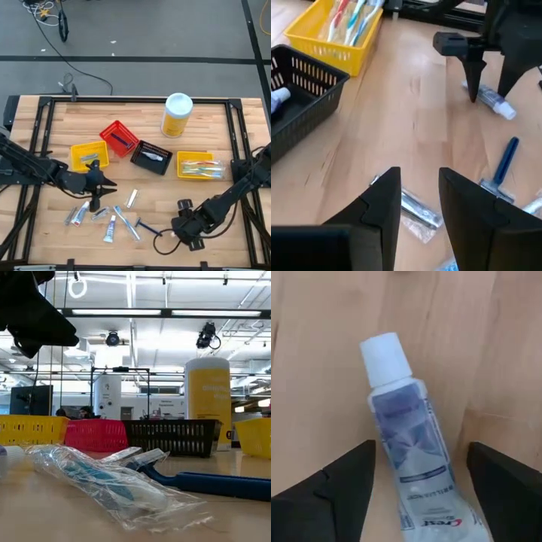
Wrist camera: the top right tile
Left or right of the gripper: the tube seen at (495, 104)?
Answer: right
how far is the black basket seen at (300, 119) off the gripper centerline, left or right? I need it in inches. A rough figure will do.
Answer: left: 4 inches
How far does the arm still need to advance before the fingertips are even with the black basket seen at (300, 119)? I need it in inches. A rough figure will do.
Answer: 6 inches
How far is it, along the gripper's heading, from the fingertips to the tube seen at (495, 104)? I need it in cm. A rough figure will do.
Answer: 26 centimetres
